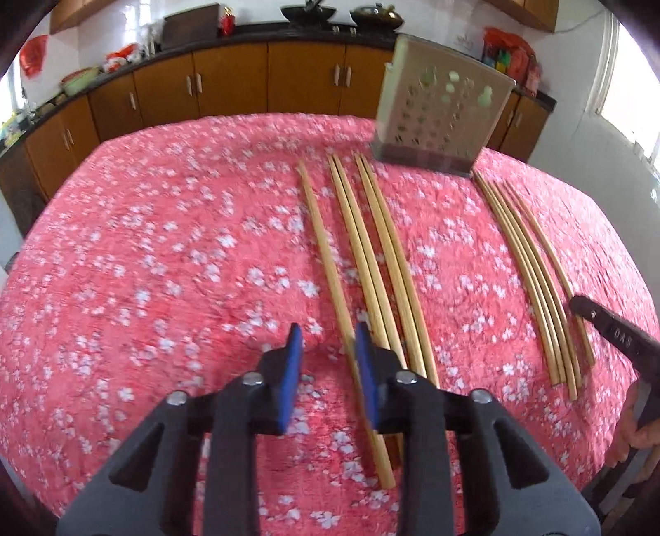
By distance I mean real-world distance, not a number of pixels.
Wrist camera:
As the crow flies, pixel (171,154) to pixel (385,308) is twenty-nine centimetres.
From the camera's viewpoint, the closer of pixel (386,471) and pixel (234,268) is pixel (386,471).
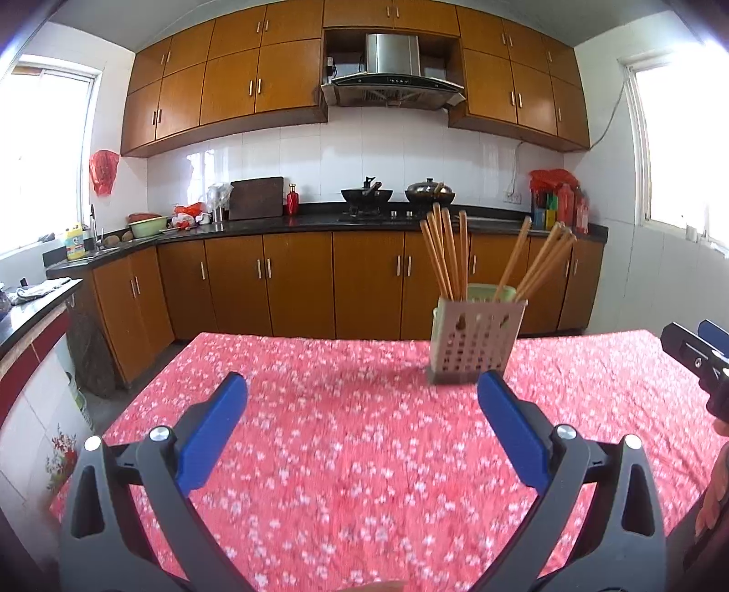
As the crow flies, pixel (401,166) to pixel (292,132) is eighty-two centimetres.
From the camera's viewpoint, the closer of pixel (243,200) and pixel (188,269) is pixel (188,269).
